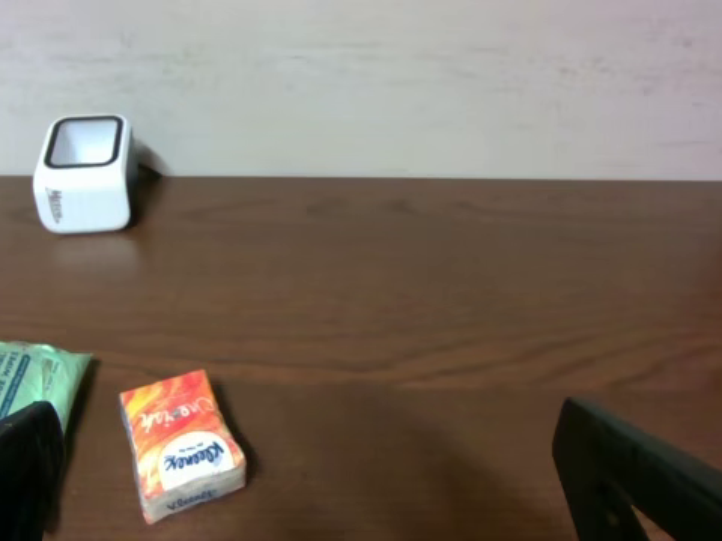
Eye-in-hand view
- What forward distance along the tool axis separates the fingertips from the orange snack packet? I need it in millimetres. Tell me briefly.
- 109 mm more.
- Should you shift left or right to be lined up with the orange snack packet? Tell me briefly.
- The answer is left.
